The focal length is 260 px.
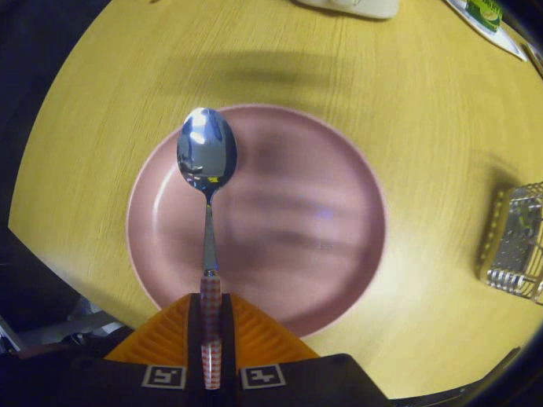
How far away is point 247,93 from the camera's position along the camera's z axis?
0.721 ft

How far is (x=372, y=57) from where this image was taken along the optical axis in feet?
0.67

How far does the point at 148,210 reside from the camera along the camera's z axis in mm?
203

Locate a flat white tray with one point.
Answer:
(498, 35)

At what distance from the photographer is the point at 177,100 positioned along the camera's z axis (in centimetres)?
23.1

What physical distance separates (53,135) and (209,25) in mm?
283

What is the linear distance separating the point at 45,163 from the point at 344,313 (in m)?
0.42

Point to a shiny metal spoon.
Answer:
(207,165)

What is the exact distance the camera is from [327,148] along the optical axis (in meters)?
0.19

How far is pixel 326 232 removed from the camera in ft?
0.63

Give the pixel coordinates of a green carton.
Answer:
(484, 6)

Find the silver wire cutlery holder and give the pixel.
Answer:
(530, 240)

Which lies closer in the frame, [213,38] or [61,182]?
[213,38]

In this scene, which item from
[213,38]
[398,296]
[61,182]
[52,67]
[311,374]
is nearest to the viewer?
[311,374]

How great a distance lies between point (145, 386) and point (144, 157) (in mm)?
235

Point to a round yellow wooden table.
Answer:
(435, 110)

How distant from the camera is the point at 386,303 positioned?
0.18m

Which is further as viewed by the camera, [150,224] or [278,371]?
[150,224]

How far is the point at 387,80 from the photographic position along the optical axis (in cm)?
20.0

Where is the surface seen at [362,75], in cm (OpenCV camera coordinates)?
(9.3, -13.4, 20.4)

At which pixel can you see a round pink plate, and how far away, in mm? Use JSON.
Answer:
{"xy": [325, 220], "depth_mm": 194}

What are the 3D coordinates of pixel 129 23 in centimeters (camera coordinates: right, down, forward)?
(-19.9, -32.9, 25.8)

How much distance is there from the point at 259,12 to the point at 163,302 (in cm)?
36.8
